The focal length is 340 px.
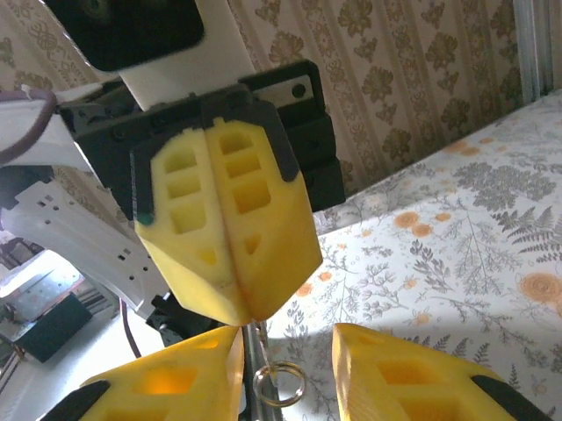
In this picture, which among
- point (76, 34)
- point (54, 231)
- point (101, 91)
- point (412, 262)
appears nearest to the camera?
point (76, 34)

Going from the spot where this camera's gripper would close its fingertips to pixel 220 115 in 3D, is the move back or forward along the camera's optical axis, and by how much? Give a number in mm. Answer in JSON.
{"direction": "forward", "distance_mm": 27}

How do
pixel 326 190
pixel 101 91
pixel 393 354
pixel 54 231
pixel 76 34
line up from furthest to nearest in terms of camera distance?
pixel 54 231 > pixel 101 91 > pixel 326 190 > pixel 76 34 > pixel 393 354

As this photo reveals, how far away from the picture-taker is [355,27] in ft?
2.07

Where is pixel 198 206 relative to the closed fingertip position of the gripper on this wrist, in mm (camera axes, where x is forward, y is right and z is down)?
(6, -26, -37)

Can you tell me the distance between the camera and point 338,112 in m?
0.69

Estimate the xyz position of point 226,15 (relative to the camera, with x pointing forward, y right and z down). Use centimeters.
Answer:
(12.5, -2.1, -7.2)

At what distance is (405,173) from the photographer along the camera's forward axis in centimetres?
67.1

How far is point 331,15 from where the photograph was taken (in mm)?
614

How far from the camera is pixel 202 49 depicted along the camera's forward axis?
13.2 cm

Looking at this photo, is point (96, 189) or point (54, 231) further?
point (96, 189)

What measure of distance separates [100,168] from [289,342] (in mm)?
390

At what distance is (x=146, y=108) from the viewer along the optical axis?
14.8 centimetres

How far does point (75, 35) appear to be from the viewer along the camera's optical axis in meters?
0.10

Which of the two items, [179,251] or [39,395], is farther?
[39,395]

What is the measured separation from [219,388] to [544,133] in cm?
70.6

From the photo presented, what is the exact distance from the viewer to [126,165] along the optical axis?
13.9 cm

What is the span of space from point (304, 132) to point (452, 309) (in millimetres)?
343

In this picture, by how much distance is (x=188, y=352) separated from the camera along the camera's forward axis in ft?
0.24

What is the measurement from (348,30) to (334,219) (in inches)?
13.88

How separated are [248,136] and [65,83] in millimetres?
625

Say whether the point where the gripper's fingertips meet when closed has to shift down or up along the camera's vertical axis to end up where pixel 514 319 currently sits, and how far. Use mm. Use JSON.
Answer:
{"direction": "down", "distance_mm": 80}

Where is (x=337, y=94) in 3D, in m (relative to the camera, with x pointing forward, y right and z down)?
(0.677, 0.107, -0.230)

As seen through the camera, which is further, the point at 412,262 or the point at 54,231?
the point at 412,262

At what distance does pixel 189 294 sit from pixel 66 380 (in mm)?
694

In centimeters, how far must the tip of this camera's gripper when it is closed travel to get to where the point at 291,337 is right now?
40.1

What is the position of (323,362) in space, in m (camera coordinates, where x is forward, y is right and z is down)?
(0.416, 0.049, 0.186)
